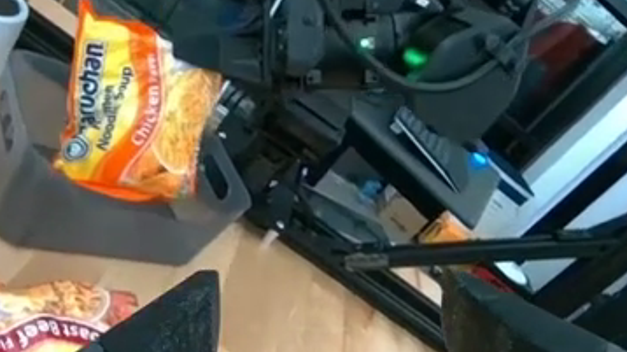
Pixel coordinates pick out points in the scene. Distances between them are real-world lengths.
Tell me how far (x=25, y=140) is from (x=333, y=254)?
0.385 m

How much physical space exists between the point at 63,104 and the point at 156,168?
0.398ft

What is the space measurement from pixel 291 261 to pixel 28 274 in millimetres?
310

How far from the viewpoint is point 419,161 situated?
1.084m

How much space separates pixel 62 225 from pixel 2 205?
0.041 meters

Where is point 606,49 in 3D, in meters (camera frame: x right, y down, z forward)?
(1.746, -0.752, 3.515)

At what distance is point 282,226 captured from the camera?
24.96 inches

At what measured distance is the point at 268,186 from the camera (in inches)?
24.99

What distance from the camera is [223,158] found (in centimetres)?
54.0

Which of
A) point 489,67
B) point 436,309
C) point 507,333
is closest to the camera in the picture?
point 507,333

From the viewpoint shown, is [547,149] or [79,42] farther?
[547,149]

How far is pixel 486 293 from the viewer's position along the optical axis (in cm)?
9.4

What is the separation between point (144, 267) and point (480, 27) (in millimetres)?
313

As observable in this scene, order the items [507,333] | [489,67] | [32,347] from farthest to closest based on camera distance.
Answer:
[489,67] > [32,347] > [507,333]

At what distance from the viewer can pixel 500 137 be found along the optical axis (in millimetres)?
3715

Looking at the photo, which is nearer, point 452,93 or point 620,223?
point 452,93

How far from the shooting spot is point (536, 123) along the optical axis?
11.846ft

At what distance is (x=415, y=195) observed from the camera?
1.045m

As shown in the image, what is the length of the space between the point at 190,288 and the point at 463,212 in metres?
1.001

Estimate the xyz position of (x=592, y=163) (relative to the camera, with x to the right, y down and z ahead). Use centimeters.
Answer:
(152.0, -6.5, 319.5)

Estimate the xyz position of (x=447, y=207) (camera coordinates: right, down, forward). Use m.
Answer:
(0.237, 0.057, 1.030)

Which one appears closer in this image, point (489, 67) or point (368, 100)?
point (489, 67)

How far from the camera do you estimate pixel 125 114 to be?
1.337 feet
